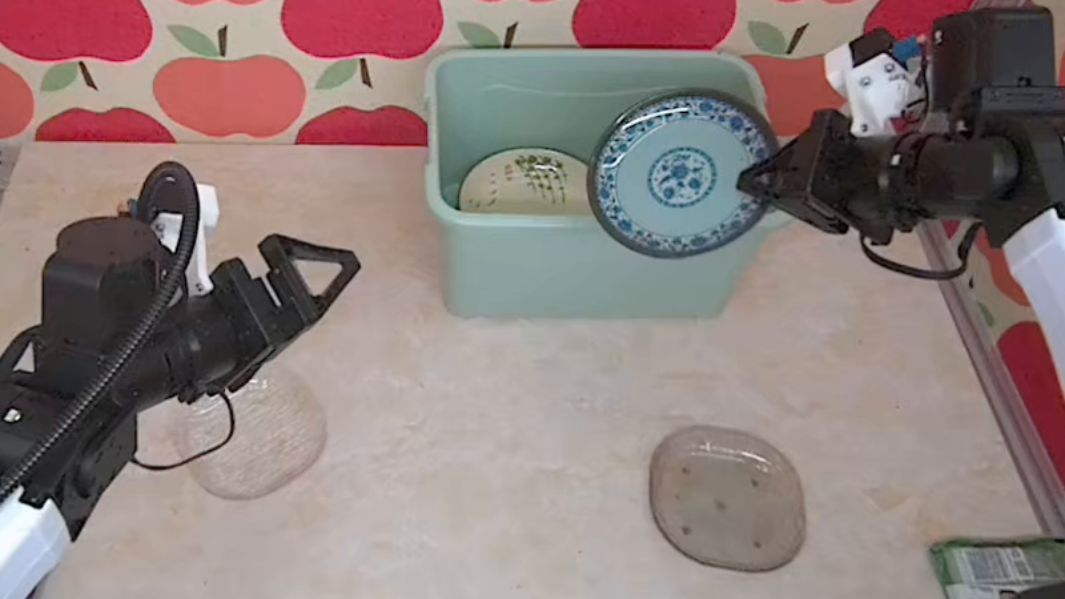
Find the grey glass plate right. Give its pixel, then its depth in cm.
(723, 495), 94.1 cm
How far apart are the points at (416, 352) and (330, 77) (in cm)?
36.9
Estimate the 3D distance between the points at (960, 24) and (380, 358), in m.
0.63
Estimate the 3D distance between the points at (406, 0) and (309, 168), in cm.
25.0
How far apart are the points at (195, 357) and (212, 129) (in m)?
0.68
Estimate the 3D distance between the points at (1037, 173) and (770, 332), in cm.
58.4
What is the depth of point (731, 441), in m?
0.97
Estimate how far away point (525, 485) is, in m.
0.95
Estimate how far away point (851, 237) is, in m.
0.68
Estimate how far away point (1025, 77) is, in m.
0.57
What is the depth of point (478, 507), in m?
0.94
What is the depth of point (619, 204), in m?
0.80
